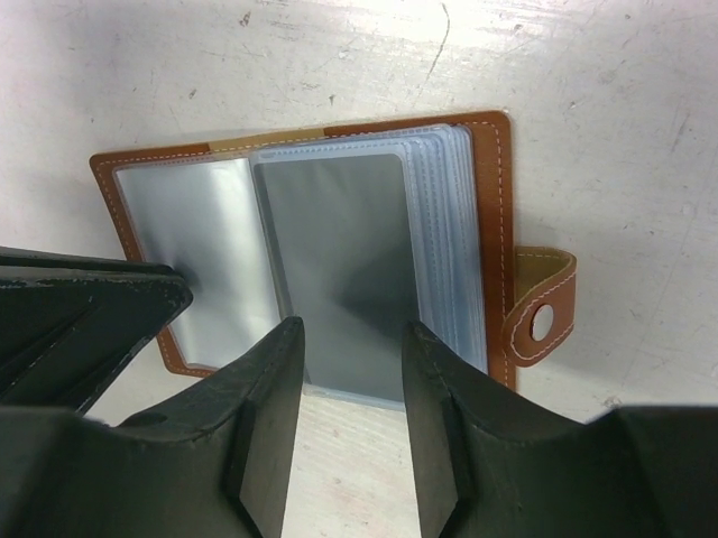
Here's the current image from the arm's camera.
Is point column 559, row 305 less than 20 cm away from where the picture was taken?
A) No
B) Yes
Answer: B
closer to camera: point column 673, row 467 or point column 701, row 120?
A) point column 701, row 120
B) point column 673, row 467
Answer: B
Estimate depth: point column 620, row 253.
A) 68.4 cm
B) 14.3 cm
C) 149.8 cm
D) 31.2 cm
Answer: B
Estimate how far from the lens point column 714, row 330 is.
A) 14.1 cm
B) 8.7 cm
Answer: A
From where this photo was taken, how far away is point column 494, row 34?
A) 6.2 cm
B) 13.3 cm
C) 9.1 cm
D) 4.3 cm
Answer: B
